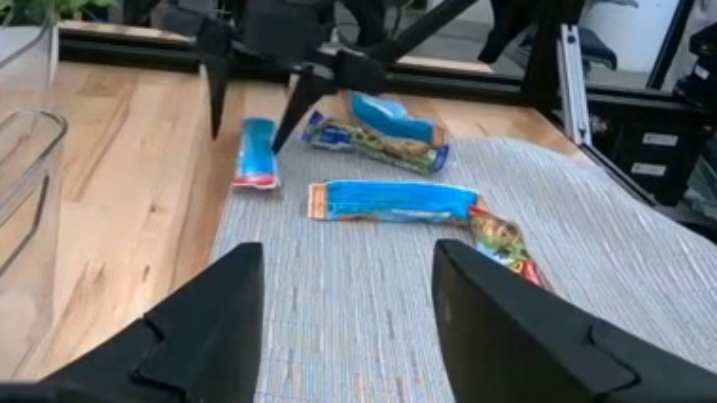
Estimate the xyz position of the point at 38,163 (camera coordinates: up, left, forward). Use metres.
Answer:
(0.016, 0.138, 0.251)

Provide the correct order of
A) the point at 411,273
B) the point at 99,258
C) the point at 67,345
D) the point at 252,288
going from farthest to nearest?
1. the point at 411,273
2. the point at 99,258
3. the point at 67,345
4. the point at 252,288

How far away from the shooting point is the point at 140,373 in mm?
61

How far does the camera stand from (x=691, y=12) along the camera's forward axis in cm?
306.8

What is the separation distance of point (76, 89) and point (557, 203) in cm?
49.0

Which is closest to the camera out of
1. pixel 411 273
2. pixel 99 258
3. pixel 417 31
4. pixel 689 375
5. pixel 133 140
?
pixel 689 375

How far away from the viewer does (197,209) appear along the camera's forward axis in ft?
1.478

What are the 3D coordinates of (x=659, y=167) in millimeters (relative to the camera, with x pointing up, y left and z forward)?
(48, -405, 872)

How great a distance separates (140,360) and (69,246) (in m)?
0.355

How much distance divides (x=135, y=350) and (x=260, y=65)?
69.3cm

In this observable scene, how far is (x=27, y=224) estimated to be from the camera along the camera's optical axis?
10.19 inches

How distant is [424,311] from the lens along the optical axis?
0.385 m

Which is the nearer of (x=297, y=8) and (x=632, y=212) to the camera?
(x=297, y=8)

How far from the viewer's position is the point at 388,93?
770 mm

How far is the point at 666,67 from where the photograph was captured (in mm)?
3252

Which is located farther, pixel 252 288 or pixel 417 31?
pixel 417 31

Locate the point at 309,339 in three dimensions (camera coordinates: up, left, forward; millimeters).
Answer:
(-76, 28, 344)

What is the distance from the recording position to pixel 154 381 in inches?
2.34

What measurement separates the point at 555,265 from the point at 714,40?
1.804 feet

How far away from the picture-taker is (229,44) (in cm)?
47.8

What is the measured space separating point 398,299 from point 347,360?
6.7 centimetres

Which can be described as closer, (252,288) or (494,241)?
(252,288)

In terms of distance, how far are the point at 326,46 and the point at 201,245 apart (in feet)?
0.632
